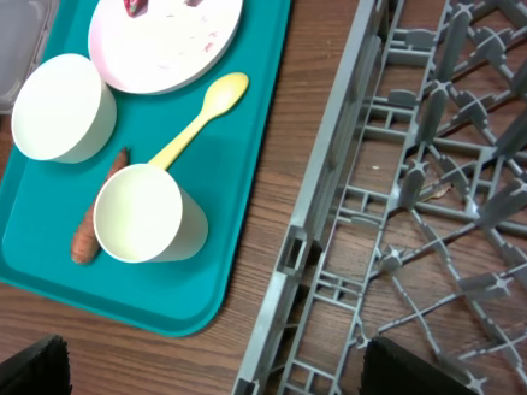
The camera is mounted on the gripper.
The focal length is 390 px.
(1) Can you tell how far the plate at pixel column 154, row 49 is from the camera? (in cm)
Solution: 42.9
(2) Can you tell how far the carrot is from the camera? (in cm)
Solution: 38.1
(3) Can you tell how far the bowl at pixel column 64, row 115 is from the camera? (in cm)
Solution: 44.5
